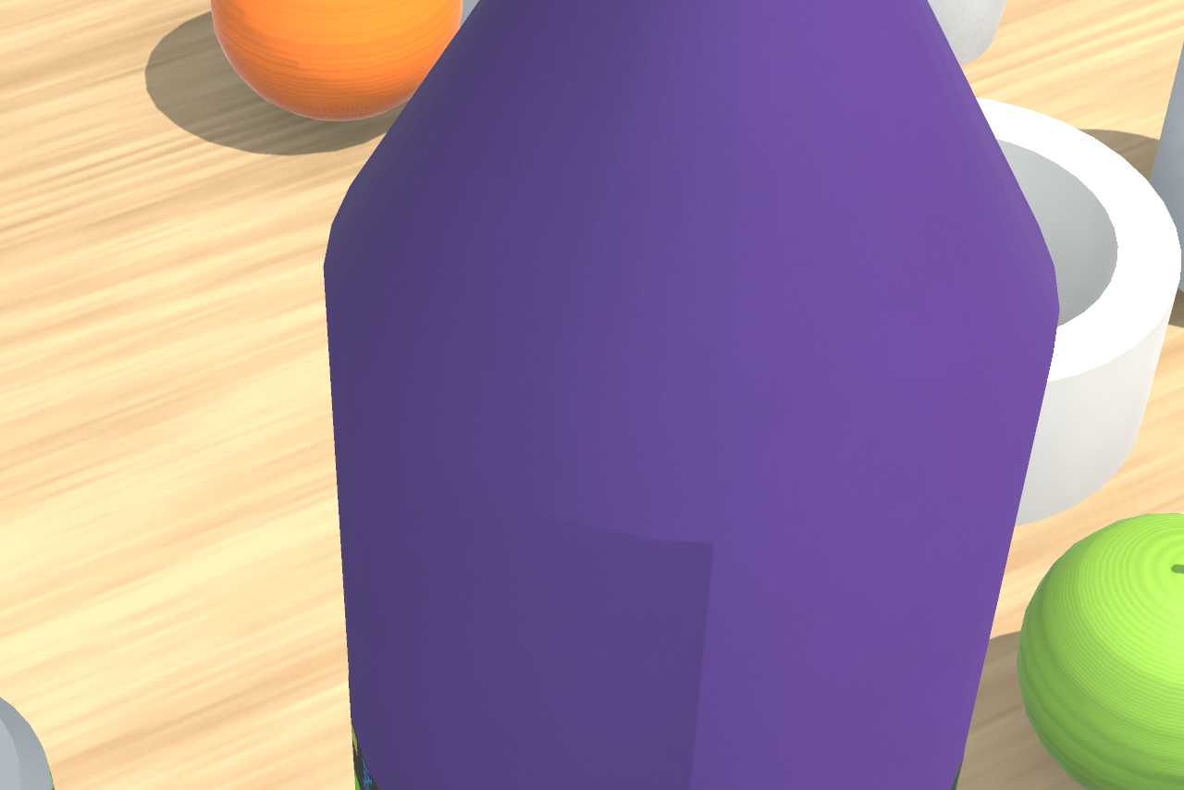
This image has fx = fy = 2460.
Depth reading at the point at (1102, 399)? 22.2in
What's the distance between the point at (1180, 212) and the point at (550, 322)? 15.6in
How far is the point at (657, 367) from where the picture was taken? 10.2in
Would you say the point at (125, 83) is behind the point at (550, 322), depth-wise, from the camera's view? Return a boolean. True
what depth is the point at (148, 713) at 21.1in
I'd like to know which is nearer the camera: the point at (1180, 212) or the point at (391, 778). The point at (391, 778)
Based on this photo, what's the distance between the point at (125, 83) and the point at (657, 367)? 18.2in
